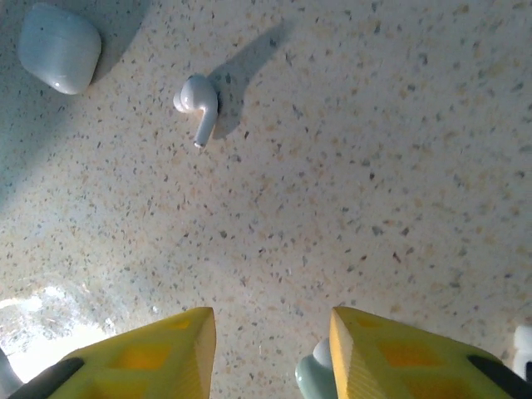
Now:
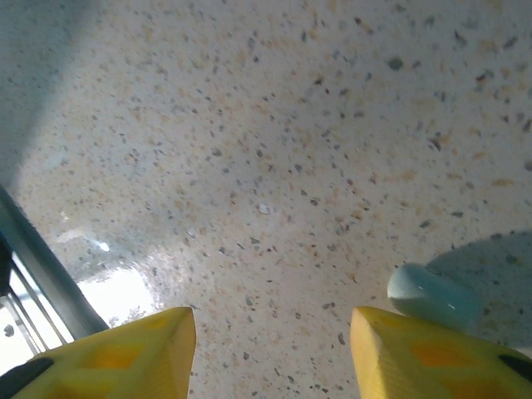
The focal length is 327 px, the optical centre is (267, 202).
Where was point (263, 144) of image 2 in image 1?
[155, 267]
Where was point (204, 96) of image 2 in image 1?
[120, 229]
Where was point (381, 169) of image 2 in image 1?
[218, 293]
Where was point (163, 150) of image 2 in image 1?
[90, 259]
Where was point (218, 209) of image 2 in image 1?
[126, 307]
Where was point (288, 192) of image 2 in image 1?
[169, 300]
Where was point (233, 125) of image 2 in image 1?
[137, 252]
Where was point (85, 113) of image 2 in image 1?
[32, 221]
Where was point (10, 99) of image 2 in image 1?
out of view
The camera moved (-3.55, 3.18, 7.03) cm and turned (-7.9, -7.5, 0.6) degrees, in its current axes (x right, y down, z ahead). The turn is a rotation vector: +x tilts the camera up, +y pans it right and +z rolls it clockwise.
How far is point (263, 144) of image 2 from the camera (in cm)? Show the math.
Same point in image 1: (155, 267)
Lens distortion: small
Without the rotation = (155, 267) rotated by (7.9, 7.5, -0.6) degrees = (203, 221)
Parallax in y = 221 - 144 = 77 px
Pixels from centre = 221 - 202 = 19 px
Depth = (focal length * move down - pixels from centre * move ahead) / parallax = (327 * 3.18 - 19 * 7.03) / 77 = (1039.86 - 133.57) / 77 = 906.29 / 77 = 11.8 cm
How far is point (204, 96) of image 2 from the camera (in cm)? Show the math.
Same point in image 1: (120, 229)
Lens distortion: small
Without the rotation = (120, 229) rotated by (7.9, 7.5, -0.6) degrees = (169, 185)
Parallax in y = 185 - 96 = 89 px
Pixels from centre = 185 - 202 = -17 px
Depth = (focal length * move down - pixels from centre * move ahead) / parallax = (327 * 3.18 - (-17) * 7.03) / 89 = (1039.86 - (-119.51)) / 89 = 1159.37 / 89 = 13.0 cm
